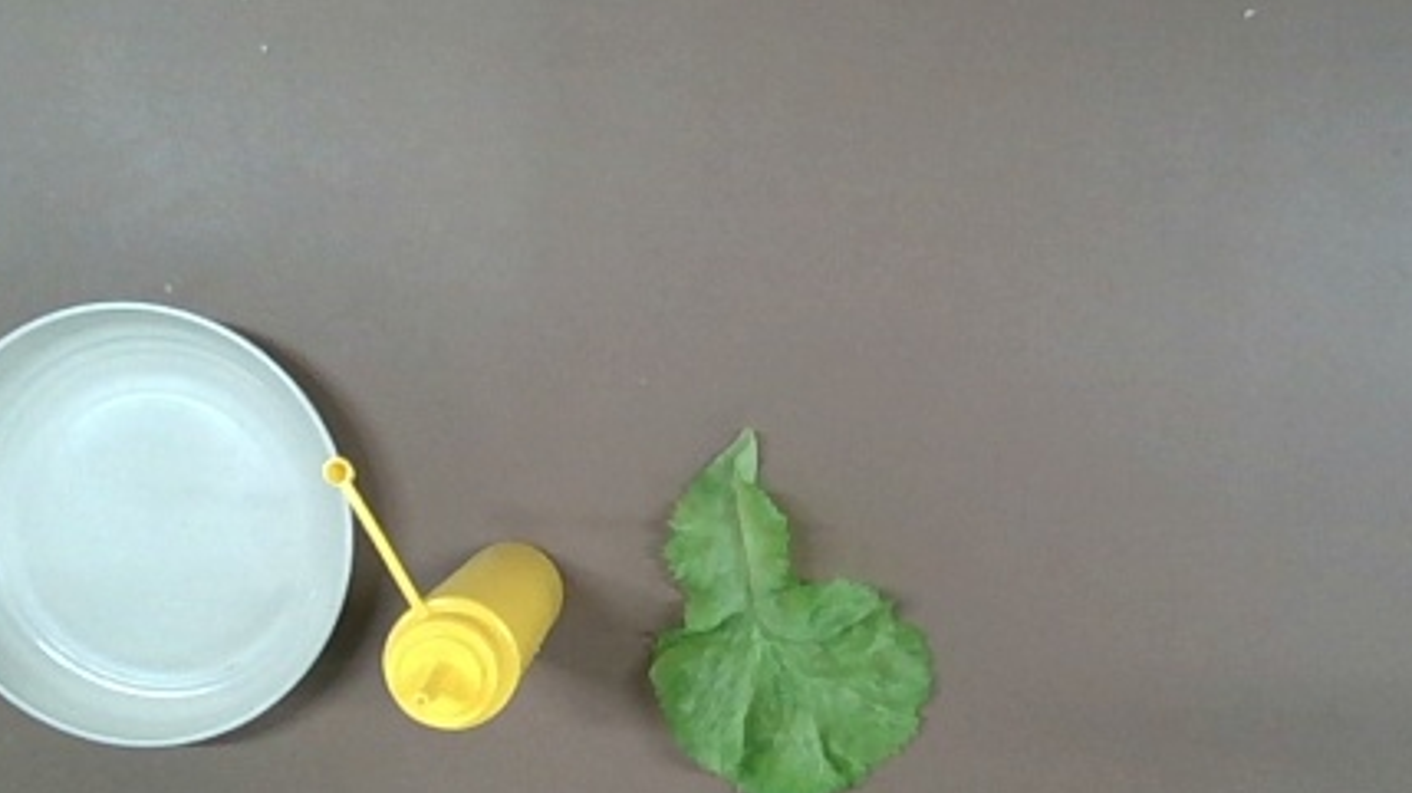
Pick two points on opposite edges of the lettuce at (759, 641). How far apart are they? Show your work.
Real span: about 14.1 cm
Opposite edges: (666, 529), (869, 772)
Apparent span = sqrt((869 - 666)^2 + (772 - 529)^2) = 317 px
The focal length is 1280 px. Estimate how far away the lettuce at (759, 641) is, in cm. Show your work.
Distance from the camera = focal length * real span / apparent span = 1280 * 14.1 / 317 = 56.9 cm
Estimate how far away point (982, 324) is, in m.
0.558
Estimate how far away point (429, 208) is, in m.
0.560
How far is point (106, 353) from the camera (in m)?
0.560
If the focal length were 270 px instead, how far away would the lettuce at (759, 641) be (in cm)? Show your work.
Distance from the camera = focal length * real span / apparent span = 270 * 14.1 / 317 = 12.0 cm
